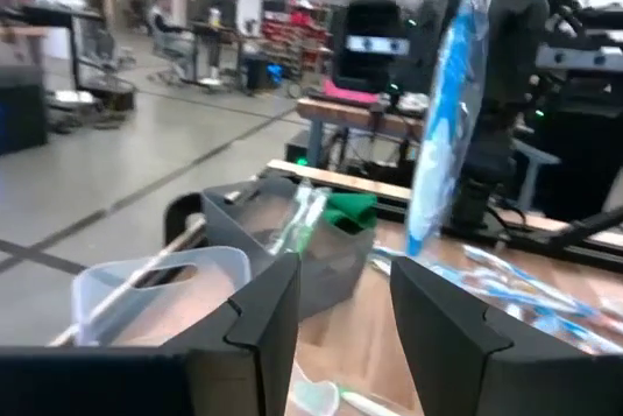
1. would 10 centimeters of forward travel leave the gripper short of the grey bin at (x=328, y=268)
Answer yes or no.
yes
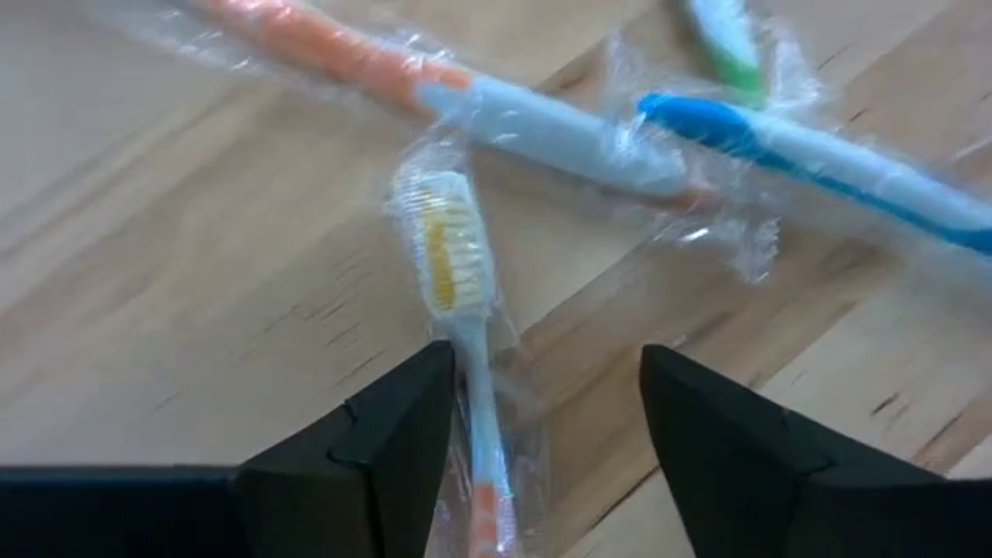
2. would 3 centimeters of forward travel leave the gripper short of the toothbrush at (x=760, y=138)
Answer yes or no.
no
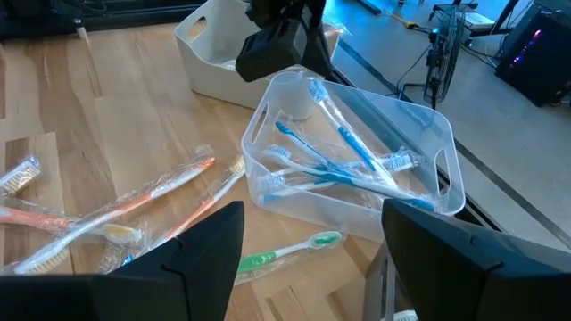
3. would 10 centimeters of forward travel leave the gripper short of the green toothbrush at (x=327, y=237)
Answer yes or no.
yes
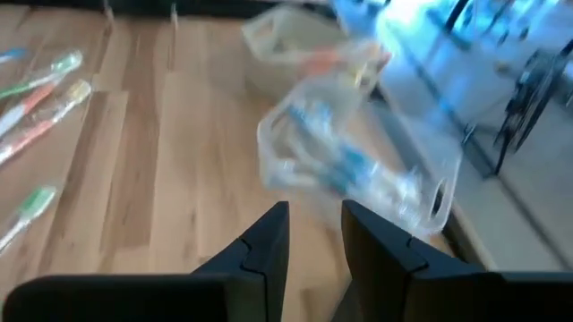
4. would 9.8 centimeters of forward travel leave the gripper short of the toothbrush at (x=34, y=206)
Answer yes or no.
yes
